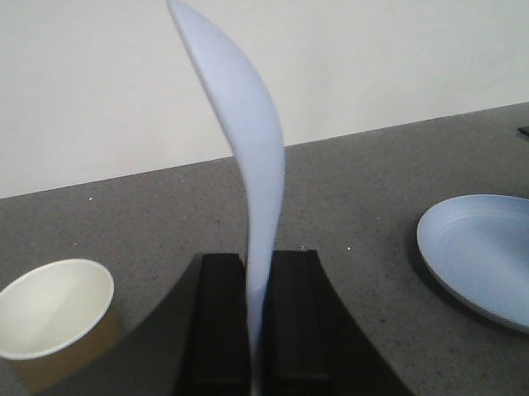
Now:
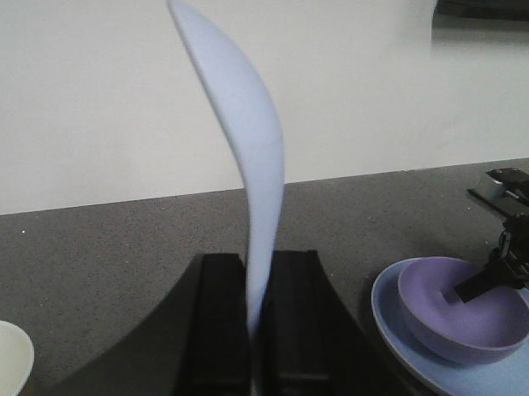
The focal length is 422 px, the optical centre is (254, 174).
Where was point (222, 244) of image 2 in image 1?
hidden
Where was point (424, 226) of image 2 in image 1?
[472, 167]
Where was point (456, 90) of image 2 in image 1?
[501, 25]
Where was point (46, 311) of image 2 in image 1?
[118, 263]
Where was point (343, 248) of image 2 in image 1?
[388, 193]
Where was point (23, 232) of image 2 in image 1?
[90, 199]
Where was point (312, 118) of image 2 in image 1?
[349, 70]
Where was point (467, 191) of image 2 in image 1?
[518, 130]
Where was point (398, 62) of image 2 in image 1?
[435, 1]
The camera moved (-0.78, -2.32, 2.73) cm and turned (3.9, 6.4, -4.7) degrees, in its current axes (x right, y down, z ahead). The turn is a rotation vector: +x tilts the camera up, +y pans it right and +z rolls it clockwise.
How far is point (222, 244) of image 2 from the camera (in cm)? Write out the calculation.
Same point in image 1: hidden, so can't triangulate
Estimated depth ≈ 61.7 cm
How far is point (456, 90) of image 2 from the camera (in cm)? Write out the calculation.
Same point in image 1: (501, 25)
Lens distortion: small
Corrected for the turn = (501, 25) rotated by (-3.9, -6.4, 4.7) degrees = (447, 81)
Shift in x = 447 - 456 = -9 px, too small to triangulate
Estimated depth ≈ 83.9 cm
